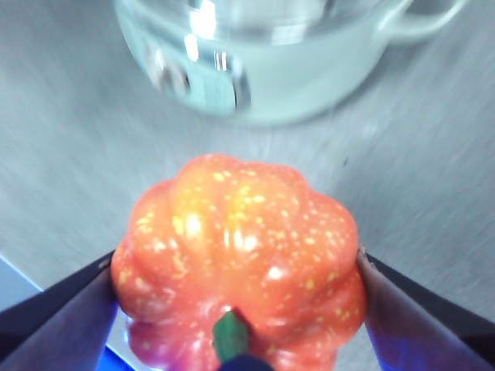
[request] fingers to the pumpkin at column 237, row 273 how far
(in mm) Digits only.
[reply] 37
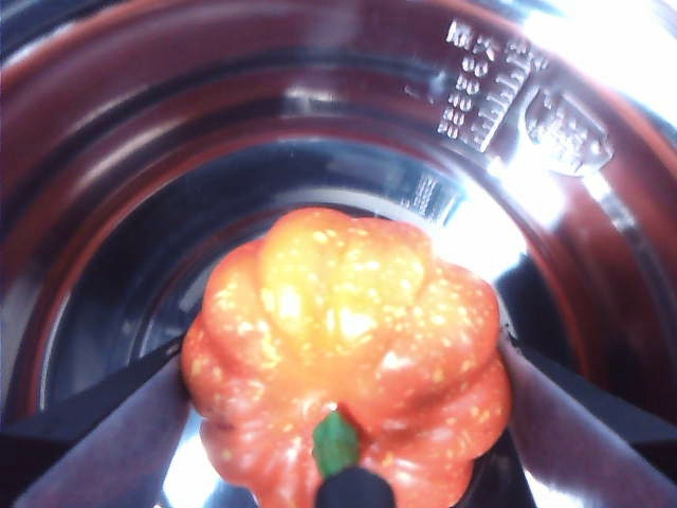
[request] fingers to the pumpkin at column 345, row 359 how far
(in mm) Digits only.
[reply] 37
